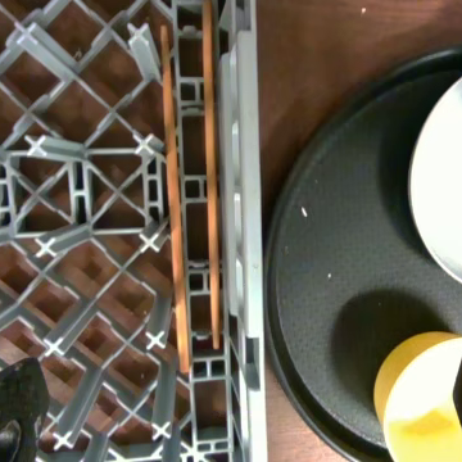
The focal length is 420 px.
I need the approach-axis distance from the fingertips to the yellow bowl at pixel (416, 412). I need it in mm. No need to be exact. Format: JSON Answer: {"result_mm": 169}
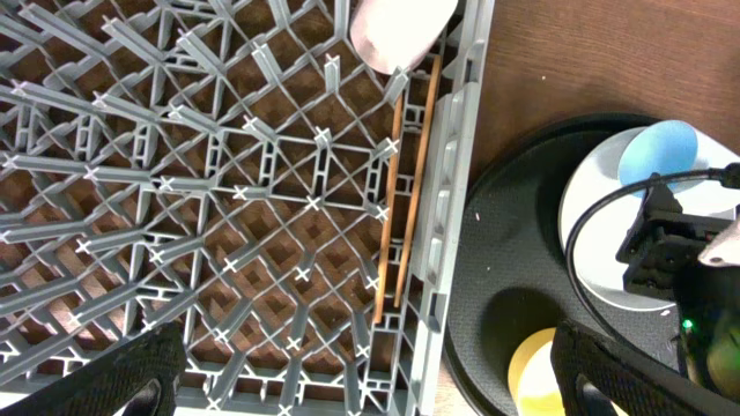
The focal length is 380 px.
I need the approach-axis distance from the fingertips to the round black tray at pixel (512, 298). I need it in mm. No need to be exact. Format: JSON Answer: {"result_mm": 238}
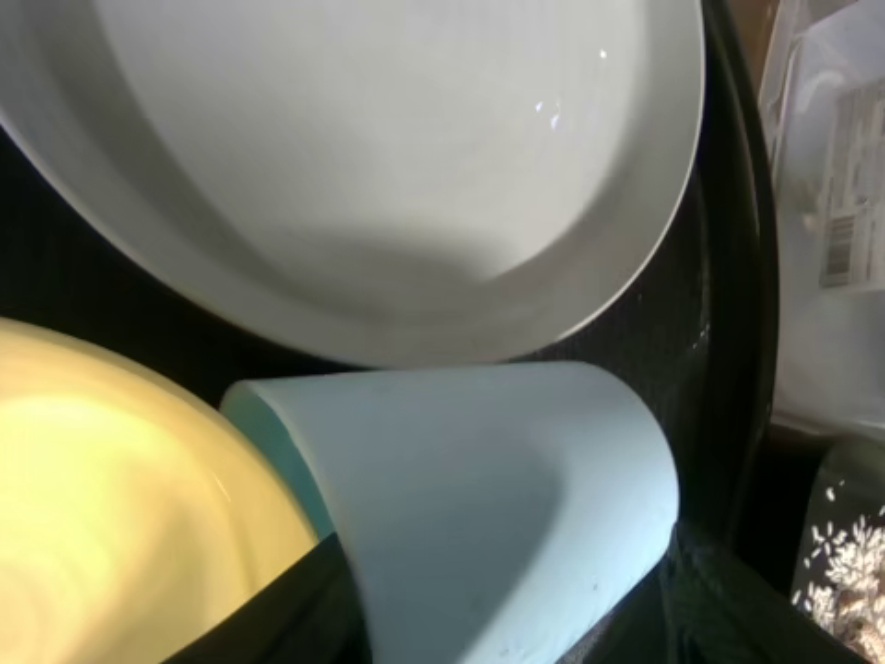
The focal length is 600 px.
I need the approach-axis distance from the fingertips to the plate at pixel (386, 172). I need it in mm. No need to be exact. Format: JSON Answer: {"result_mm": 87}
